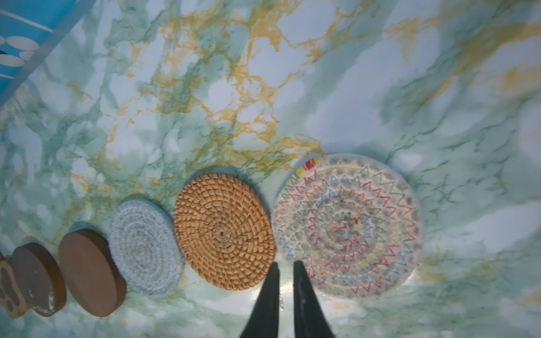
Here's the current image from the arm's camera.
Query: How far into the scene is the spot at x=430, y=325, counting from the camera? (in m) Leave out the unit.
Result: 0.138
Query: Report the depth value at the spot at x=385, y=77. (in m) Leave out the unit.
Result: 0.121
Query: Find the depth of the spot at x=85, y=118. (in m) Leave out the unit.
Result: 0.210
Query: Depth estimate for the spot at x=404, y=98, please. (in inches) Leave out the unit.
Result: 4.7
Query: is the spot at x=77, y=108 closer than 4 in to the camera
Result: No
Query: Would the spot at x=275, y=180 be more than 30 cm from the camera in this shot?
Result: No
